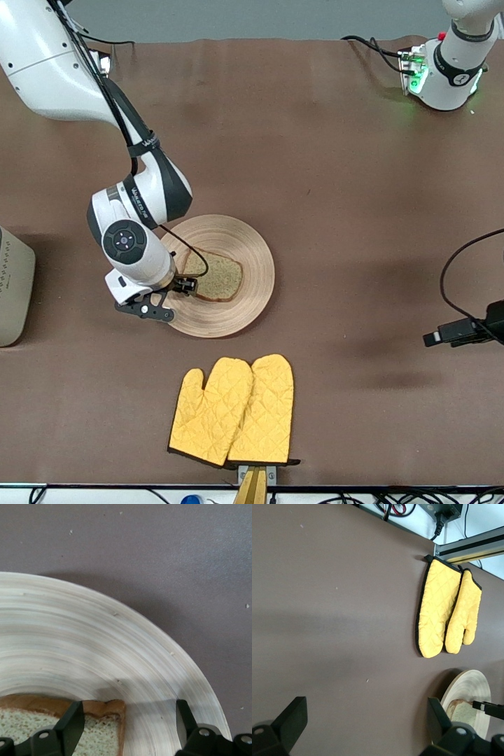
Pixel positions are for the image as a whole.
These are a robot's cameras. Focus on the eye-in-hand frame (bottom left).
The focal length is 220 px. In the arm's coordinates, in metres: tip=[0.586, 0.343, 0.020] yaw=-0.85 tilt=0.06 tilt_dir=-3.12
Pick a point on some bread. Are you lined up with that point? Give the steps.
Bread: pixel (102, 733)
Where the gripper would land: (128, 709)
Error right in the image ≈ -0.020 m
Error up in the image ≈ -0.016 m
Image right, in the arm's axes = (cos(yaw), sin(yaw)) = (cos(-0.85), sin(-0.85)) = (0.660, -0.751)
Image up, in the arm's axes = (-sin(yaw), cos(yaw)) = (0.751, 0.660)
Move = error right * image right + error up * image up = -0.020 * (0.660, -0.751) + (-0.016) * (0.751, 0.660) = (-0.025, 0.004) m
New position = tip + move = (0.586, 0.343) + (-0.025, 0.004) = (0.561, 0.347) m
Distance to move = sqrt((-0.025)^2 + 0.004^2) = 0.025 m
Lined up (within 0.02 m)? 0.025 >= 0.02, so no
